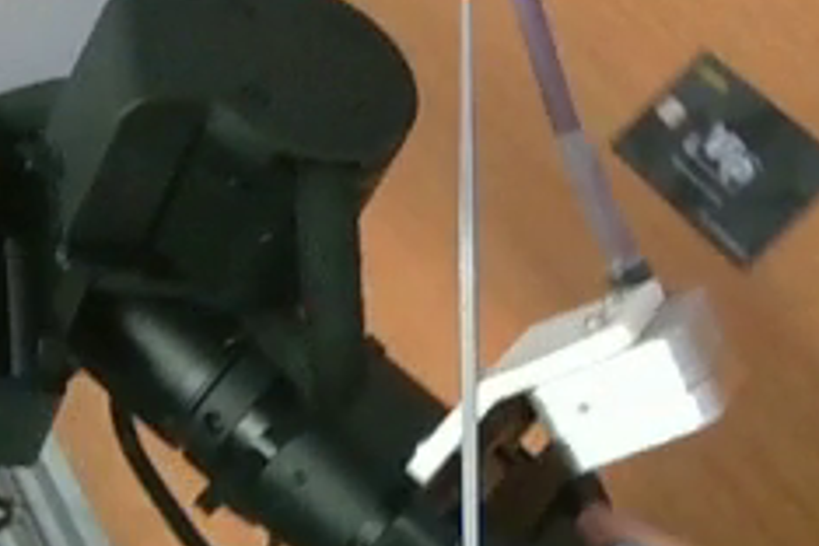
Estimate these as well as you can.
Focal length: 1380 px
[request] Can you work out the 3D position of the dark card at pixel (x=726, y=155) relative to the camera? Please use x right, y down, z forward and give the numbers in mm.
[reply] (98, -54, 513)
